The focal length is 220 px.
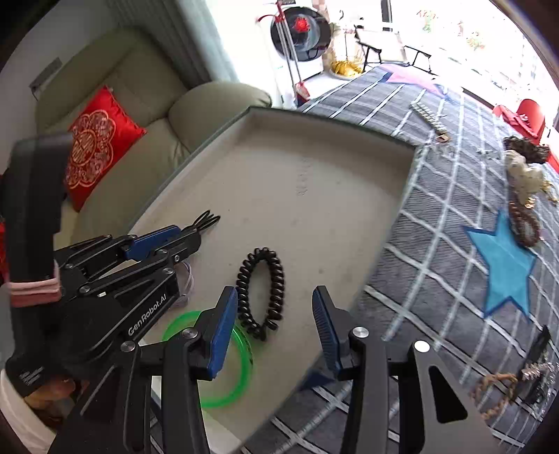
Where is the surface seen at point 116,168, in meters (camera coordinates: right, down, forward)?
(-0.505, -0.226, 0.527)

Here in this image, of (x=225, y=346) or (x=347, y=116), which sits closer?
(x=225, y=346)

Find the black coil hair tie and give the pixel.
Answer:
[260,290]

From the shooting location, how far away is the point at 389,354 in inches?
2.56

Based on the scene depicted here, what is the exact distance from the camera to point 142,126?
668 millimetres

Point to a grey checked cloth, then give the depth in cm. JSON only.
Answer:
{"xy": [437, 265], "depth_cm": 13.6}

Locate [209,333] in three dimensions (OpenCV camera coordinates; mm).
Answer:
(-26, 38, 77)

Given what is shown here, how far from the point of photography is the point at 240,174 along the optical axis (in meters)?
0.221

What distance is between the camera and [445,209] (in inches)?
6.07

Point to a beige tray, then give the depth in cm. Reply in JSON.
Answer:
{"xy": [335, 125], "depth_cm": 19.3}

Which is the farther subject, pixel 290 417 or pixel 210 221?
pixel 210 221

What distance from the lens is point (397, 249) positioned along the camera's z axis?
0.494 ft

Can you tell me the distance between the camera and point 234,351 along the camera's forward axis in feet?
0.456

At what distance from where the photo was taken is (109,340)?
6.4cm

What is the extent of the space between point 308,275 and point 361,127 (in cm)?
15.1

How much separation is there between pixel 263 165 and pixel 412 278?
0.179m

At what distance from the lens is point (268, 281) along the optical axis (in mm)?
159

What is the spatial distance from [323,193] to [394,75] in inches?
15.32

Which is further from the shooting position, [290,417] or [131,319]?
[290,417]

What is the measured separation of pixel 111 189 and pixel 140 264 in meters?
0.548
